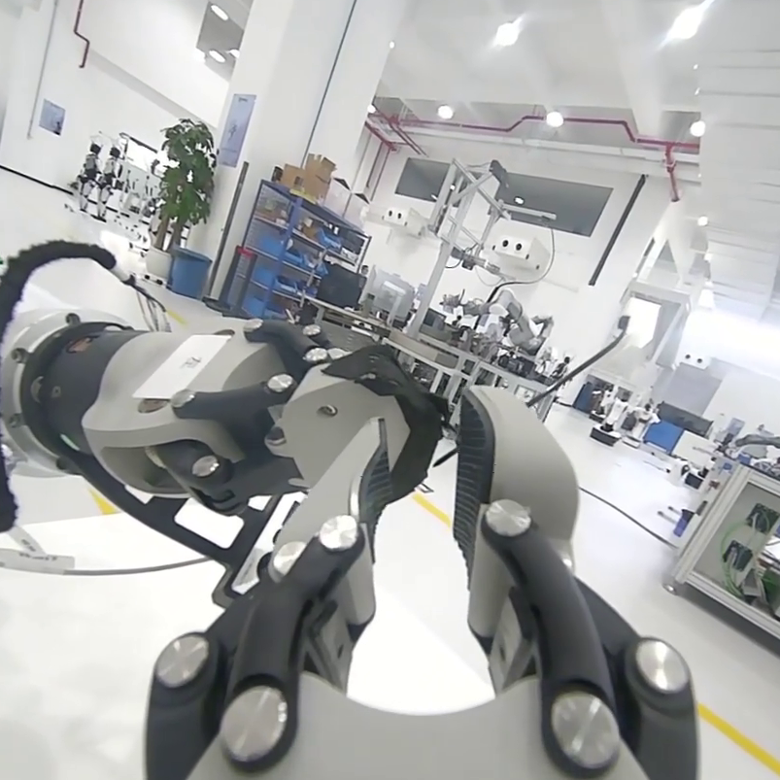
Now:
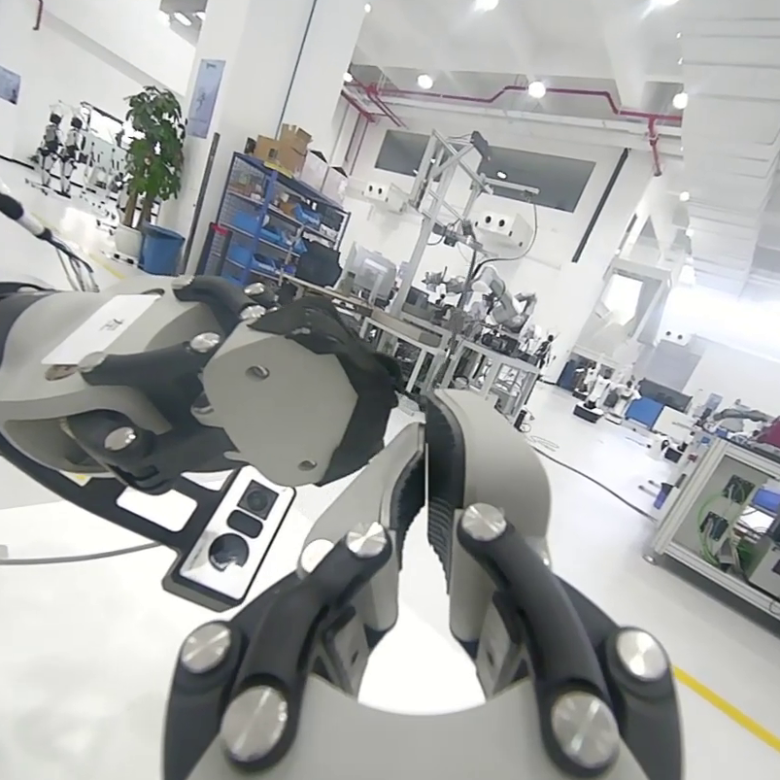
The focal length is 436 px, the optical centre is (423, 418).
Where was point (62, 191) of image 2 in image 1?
[98, 216]
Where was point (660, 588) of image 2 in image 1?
[680, 617]
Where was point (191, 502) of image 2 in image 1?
[239, 521]
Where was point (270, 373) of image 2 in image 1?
[338, 412]
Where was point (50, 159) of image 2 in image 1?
[89, 186]
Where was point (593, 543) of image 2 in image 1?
[609, 567]
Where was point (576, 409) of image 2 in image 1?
[593, 432]
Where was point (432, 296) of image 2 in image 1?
[449, 318]
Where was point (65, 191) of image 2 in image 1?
[101, 216]
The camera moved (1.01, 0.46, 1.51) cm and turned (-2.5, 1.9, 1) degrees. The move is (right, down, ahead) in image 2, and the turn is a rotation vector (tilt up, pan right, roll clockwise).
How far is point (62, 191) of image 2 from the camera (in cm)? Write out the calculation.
In image 1: (98, 216)
Lens distortion: small
Corrected for the turn = (98, 216) rotated by (2.5, -1.9, -1) degrees = (64, 193)
Shift in x = 64 − 62 = 2 px, too small to triangulate
Depth ≈ 490.4 cm
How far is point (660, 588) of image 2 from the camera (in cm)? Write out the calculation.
In image 1: (680, 617)
Lens distortion: small
Corrected for the turn = (680, 617) rotated by (2.5, -1.9, -1) degrees = (660, 587)
Shift in y = 587 − 588 = -1 px, too small to triangulate
Depth ≈ 258.3 cm
